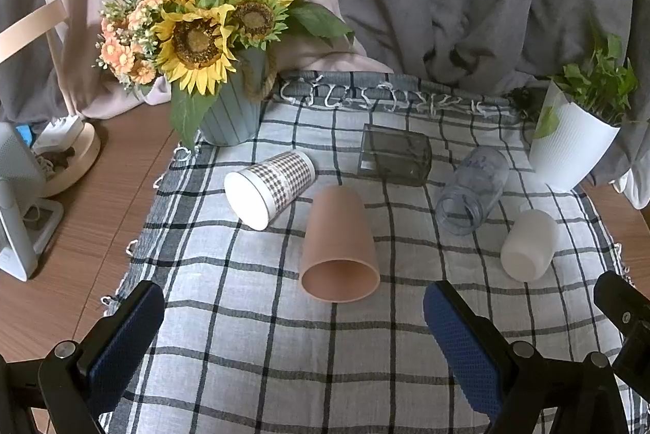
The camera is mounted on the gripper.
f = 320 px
[request] State which way the white cup near <529, 246> must move sideways for it to be horizontally centred in the photo.
[reply] left
[request] Moving the sunflower vase toward the houndstooth paper cup near <269, 186>: up or down, as seen in the picture?
[reply] down
[request] Measured from the camera, is the sunflower vase closer or farther than the white cup near <529, 246>?
[reply] farther
[request] If the robot picked up the sunflower vase and carried it over to the white cup near <529, 246>, would it move up or down in the image?
[reply] down
[request] Where the pink cup near <339, 246> currently is, that's where the houndstooth paper cup near <269, 186> should go; what's the move in the camera's left/right, up/down and forward/back directions? Give it in centimetres. A rough figure will do.
[reply] right: 6, down: 5, back: 7
[request] Does sliding the checked cloth near <277, 384> across to the sunflower vase bring it closer to the camera or take it farther from the camera?
[reply] farther
